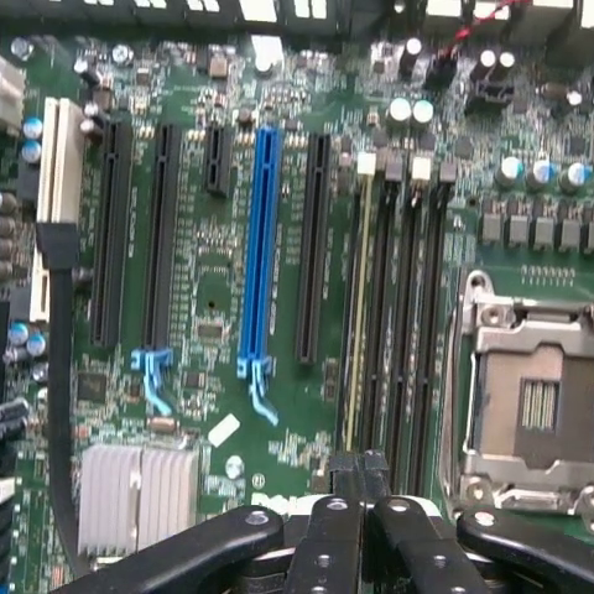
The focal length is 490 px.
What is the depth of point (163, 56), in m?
0.198
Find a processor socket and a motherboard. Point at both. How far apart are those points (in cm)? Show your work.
Processor socket: at (553, 361), depth ≈ 19.3 cm
Motherboard: at (355, 250), depth ≈ 19.5 cm
Difference in the image plane ≈ 9.1 cm
Depth difference = 19.5 − 19.3 = 0.2 cm
Total distance = √(difference in the image plane² + depth difference²) = √(9.1² + 0.2²) = 9.1 cm
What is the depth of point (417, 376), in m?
0.195
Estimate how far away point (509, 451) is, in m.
0.194
